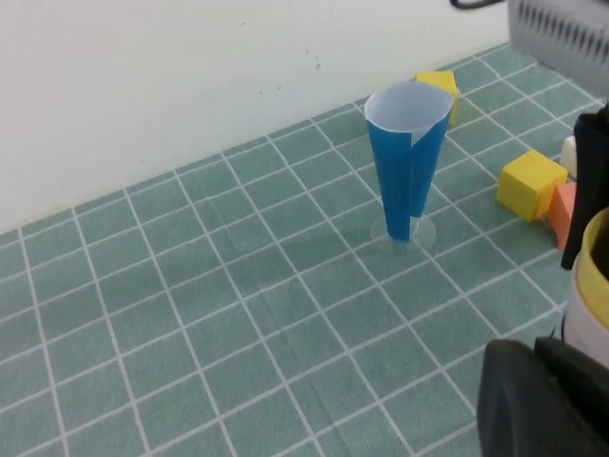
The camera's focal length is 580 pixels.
Estimate, in the real 3D scene, the distance from point column 471, row 272 to the spot near column 410, row 163. -> The straight-line distance between point column 471, row 272 and the spot near column 410, row 163 is 0.113 m.
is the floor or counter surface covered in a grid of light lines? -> Yes, light lines form a grid across the grey-green surface.
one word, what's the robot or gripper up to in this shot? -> Tidying
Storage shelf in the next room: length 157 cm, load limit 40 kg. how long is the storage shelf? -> The storage shelf is 157 cm long.
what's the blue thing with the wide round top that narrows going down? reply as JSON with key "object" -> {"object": "cup"}
